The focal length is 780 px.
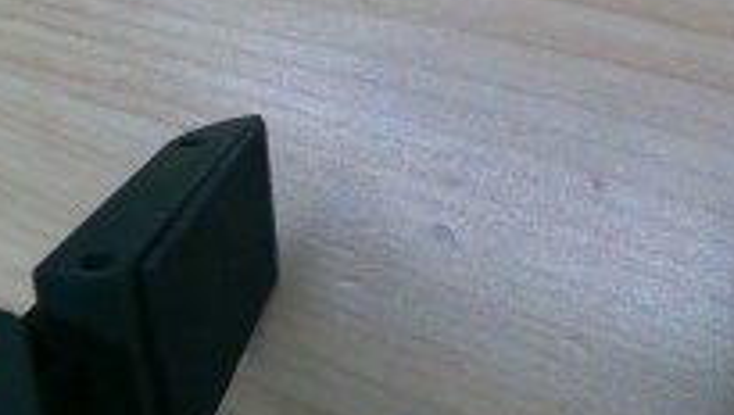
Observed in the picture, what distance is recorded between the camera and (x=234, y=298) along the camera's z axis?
0.084 m

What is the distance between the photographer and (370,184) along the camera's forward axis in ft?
0.365

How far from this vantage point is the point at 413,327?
0.337 feet

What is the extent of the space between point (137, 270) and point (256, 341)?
41 millimetres

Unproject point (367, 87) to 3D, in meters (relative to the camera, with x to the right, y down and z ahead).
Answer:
(0.000, -0.018, 0.118)

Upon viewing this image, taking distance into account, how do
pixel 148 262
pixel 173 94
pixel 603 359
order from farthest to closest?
1. pixel 173 94
2. pixel 603 359
3. pixel 148 262

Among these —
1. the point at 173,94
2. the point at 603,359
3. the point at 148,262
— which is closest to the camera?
the point at 148,262

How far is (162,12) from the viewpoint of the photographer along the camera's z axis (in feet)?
0.420

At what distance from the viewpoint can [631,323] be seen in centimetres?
9.9

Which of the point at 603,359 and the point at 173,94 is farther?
the point at 173,94

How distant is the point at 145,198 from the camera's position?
0.246 ft

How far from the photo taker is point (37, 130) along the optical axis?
12.2cm

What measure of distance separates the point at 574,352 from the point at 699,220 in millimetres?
26

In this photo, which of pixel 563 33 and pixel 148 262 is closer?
pixel 148 262

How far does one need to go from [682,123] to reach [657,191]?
0.012 meters

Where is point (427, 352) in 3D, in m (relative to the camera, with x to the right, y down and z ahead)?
(0.008, 0.018, 0.101)

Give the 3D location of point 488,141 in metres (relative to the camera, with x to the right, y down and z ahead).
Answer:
(0.018, -0.010, 0.112)

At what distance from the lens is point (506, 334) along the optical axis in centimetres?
10.0

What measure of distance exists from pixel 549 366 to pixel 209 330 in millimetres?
44

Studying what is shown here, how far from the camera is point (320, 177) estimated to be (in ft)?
0.371

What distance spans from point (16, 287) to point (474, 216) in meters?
0.062

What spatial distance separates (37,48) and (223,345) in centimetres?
7.1

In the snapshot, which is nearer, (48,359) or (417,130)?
(48,359)
